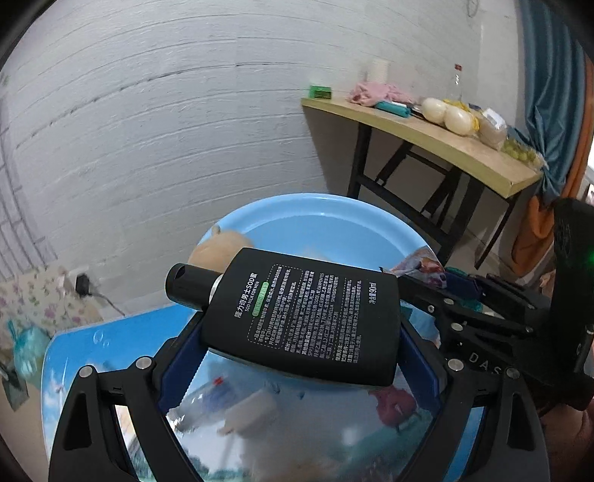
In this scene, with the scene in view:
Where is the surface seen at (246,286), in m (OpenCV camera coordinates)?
(-0.023, 0.021, 0.103)

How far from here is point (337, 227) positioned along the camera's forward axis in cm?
31.9

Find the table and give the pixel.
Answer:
(69,360)

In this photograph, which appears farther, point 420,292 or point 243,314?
point 420,292

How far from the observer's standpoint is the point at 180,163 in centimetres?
54.6

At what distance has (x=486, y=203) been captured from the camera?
42.40 inches

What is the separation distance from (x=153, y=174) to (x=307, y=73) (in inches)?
20.32

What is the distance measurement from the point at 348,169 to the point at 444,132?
463 mm

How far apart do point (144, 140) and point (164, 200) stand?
18.9 centimetres

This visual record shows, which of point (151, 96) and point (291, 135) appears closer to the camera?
point (151, 96)

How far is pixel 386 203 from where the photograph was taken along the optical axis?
1.067m

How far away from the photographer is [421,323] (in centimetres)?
17.0

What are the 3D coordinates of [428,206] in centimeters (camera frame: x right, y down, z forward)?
(33.8, -9.2, 52.8)

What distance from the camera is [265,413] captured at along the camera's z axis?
15.0cm

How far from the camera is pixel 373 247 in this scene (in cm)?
29.7

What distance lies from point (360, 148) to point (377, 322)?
0.669 meters

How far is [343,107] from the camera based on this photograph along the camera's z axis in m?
0.459

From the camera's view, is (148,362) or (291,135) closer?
(148,362)
